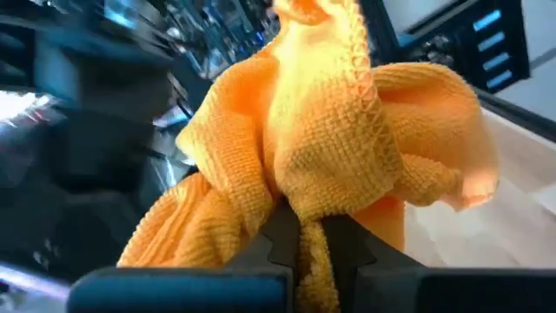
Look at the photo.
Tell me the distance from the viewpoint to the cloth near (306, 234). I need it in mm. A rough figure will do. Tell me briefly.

It's roughly 79 millimetres from the lens.

